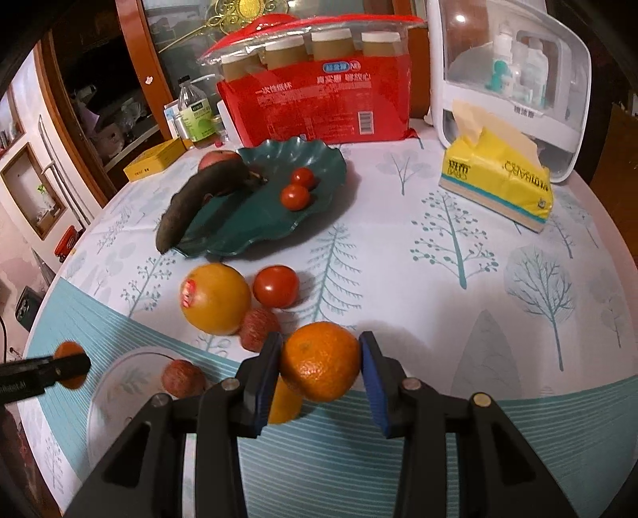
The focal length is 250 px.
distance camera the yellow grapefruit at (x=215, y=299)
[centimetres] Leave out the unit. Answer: 15
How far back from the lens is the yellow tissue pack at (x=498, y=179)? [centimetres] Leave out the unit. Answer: 19
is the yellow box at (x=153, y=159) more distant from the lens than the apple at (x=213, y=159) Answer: Yes
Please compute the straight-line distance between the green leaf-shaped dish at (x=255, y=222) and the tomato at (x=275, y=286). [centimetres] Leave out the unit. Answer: 11
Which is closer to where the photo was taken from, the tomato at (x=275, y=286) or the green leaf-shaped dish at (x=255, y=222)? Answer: tomato
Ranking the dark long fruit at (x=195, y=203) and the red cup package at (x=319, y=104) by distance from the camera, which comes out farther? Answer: red cup package
